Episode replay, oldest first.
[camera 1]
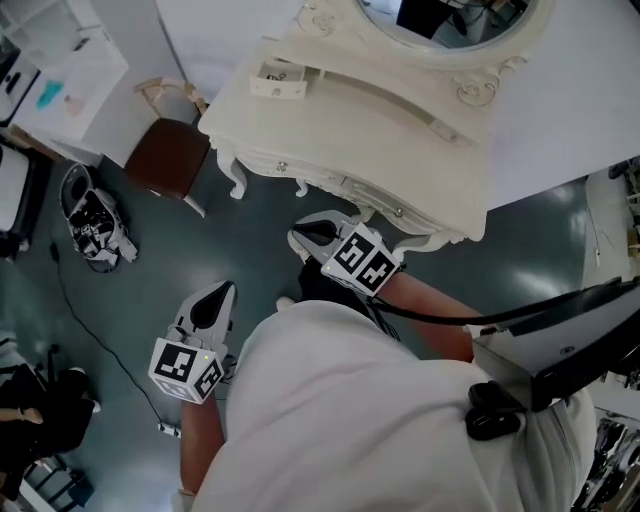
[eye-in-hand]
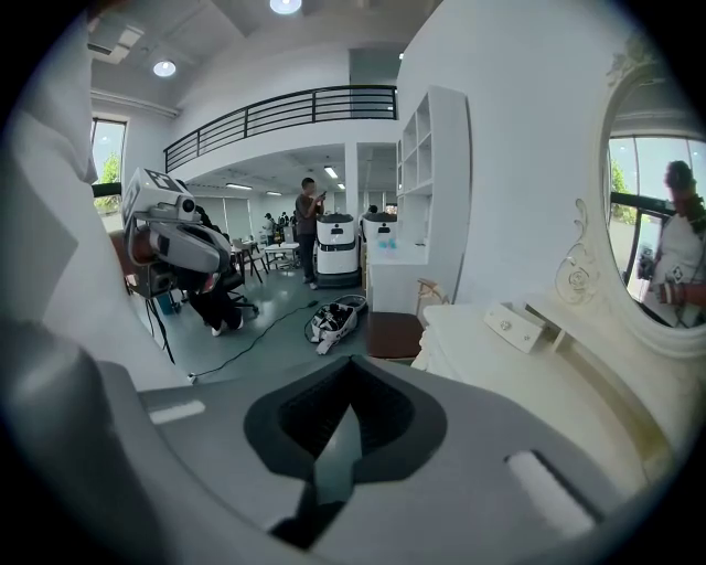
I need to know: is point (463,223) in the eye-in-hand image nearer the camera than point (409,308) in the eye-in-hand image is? Yes
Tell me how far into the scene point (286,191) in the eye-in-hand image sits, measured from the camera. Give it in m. 4.50
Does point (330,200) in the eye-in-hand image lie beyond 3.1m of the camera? Yes
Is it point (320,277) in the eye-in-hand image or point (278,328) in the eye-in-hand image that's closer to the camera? point (278,328) in the eye-in-hand image
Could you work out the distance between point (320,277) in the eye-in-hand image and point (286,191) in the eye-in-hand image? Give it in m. 3.60
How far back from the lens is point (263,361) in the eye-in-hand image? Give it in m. 1.25
